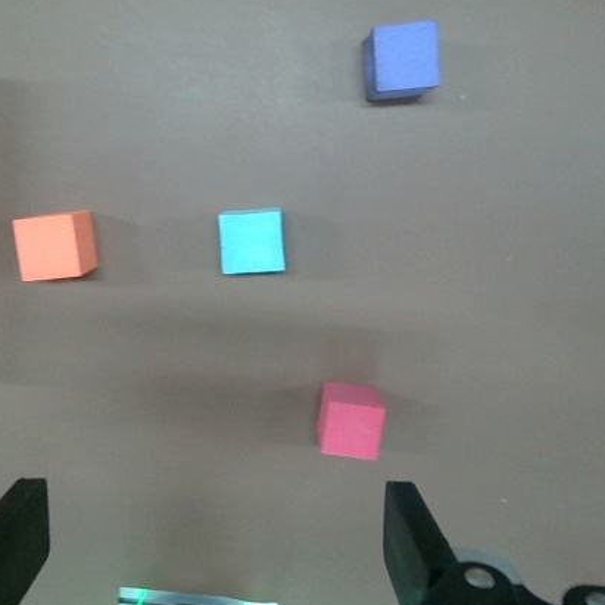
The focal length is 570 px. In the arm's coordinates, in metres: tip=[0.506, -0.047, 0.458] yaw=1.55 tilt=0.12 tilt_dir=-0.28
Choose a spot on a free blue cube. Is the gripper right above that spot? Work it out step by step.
Free blue cube: pixel (252, 234)
Where the gripper would land: (256, 257)
Offset right in the picture ≈ -0.004 m
Offset up in the picture ≈ 0.022 m
Picture right, in the arm's axes = (cos(yaw), sin(yaw)) = (cos(1.55), sin(1.55)) = (0.021, 1.000)
Picture up, in the arm's axes = (-sin(yaw), cos(yaw)) = (-1.000, 0.021)
Move = offset right × picture right + offset up × picture up = -0.004 × (0.021, 1.000) + 0.022 × (-1.000, 0.021) = (-0.022, -0.004) m
New position = tip + move = (0.506, -0.047) + (-0.022, -0.004) = (0.484, -0.051) m
Length of the move = √((-0.022)² + (-0.004)²) = 0.022 m
Lined up (within 0.02 m)? 0.022 ≥ 0.02, so no
